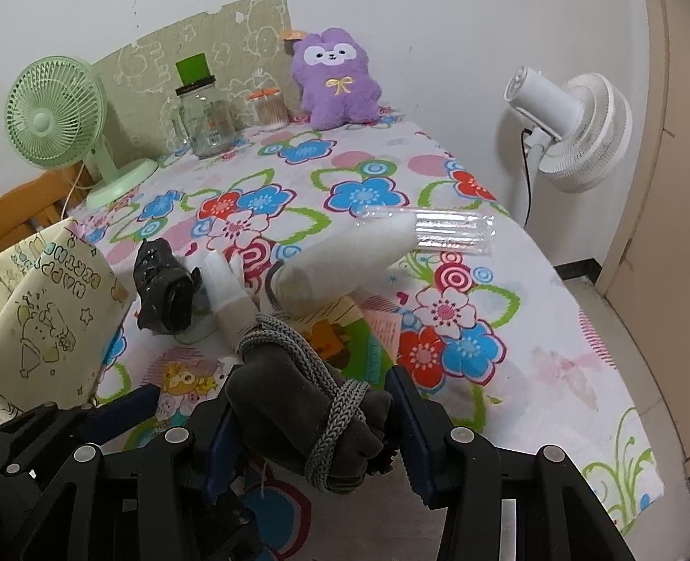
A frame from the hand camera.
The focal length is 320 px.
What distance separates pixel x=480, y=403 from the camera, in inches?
Approximately 5.9 in
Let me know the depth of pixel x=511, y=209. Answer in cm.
Approximately 83.4 cm
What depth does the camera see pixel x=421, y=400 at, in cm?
Approximately 9.3 cm
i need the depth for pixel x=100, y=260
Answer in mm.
Approximately 204 mm
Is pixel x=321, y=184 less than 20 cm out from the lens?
Nope
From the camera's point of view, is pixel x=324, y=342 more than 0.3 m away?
Nope
